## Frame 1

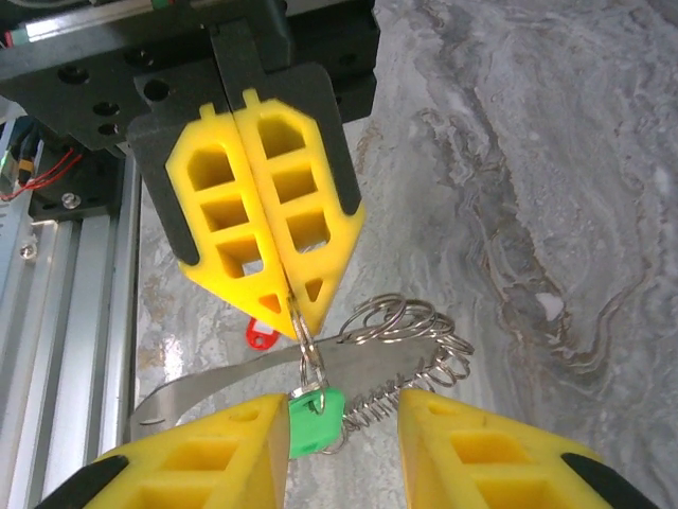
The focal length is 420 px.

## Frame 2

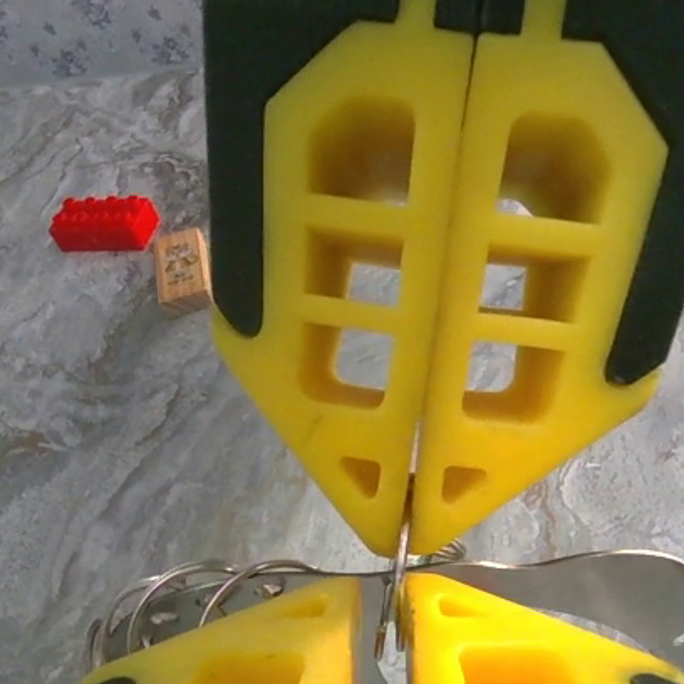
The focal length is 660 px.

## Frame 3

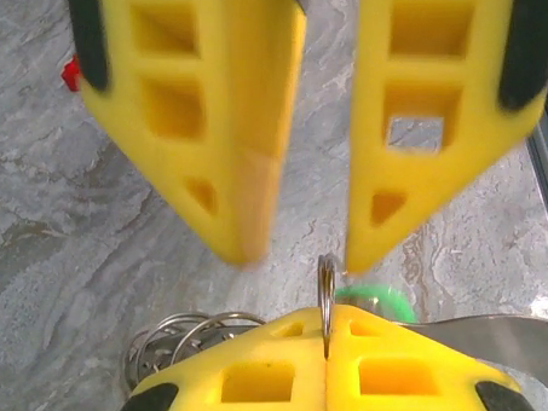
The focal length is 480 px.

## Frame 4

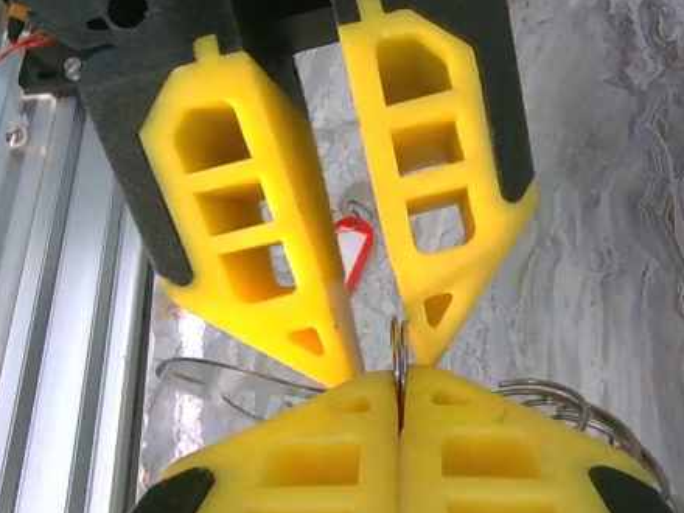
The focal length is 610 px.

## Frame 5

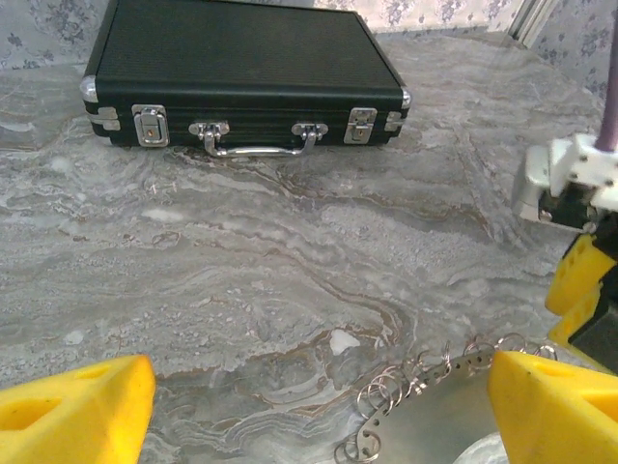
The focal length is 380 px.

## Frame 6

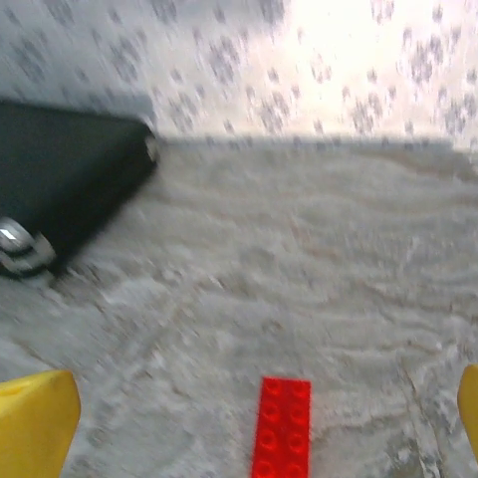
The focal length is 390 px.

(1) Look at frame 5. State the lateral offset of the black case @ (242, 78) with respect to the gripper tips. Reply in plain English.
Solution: The left-right offset of the black case @ (242, 78) with respect to the end effector is 6.9 centimeters left.
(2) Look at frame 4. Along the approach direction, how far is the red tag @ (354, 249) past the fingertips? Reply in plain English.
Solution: The along-axis distance from the fingertips to the red tag @ (354, 249) works out to 18.3 centimeters.
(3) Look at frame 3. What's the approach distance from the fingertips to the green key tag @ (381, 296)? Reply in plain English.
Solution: For the fingertips to be even with the green key tag @ (381, 296), the arm must advance 14.2 centimeters.
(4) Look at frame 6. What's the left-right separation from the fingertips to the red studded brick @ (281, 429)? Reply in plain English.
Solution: The arm's lateral step to align the jaws with the red studded brick @ (281, 429) is 0.8 centimeters right.
